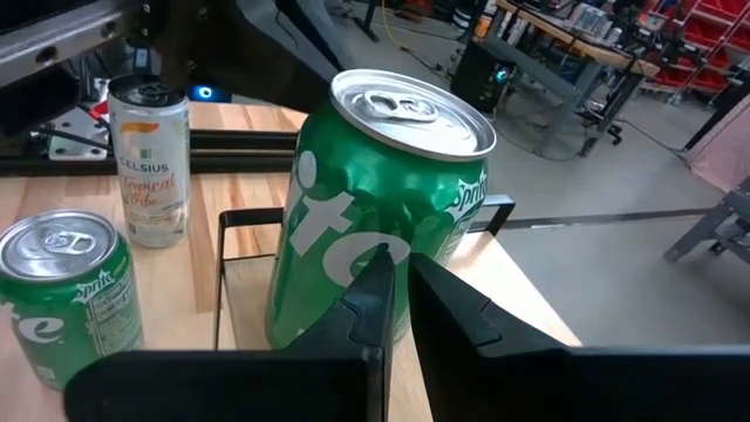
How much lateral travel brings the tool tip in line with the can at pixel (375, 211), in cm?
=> left: 1.0 centimeters
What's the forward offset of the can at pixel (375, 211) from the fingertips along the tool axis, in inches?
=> 0.5 inches
